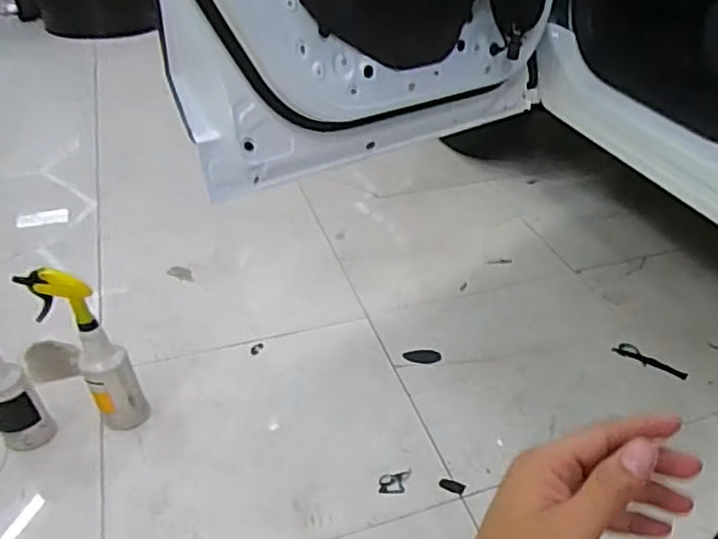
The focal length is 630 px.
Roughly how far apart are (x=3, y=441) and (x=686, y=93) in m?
1.79

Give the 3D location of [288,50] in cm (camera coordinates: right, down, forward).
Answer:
(-11.9, -40.0, 132.0)

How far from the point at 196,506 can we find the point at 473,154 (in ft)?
5.57

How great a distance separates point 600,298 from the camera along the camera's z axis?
1.62 metres

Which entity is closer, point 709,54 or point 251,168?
point 251,168

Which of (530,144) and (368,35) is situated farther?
(530,144)

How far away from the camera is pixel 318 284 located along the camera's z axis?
1.79 m

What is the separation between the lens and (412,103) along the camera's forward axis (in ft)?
5.10

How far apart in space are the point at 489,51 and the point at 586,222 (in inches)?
23.45

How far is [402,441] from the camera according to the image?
4.081 feet

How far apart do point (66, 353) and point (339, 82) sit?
0.88 meters

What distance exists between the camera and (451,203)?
210.3cm

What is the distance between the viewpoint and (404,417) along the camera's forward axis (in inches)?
51.33

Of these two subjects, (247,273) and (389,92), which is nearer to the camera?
(389,92)

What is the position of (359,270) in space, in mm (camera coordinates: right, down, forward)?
(12, 11, 1779)

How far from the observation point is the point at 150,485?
1237 millimetres

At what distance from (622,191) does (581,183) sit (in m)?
0.15

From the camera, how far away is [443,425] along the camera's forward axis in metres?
1.28

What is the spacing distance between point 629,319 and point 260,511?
99.5 cm

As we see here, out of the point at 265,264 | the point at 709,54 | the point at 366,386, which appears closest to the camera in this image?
the point at 366,386

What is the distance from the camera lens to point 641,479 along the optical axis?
272mm

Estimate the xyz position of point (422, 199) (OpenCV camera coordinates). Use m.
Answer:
(0.226, -0.227, 2.179)

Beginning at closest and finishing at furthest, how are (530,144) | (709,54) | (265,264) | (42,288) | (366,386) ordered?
(42,288) → (366,386) → (709,54) → (265,264) → (530,144)
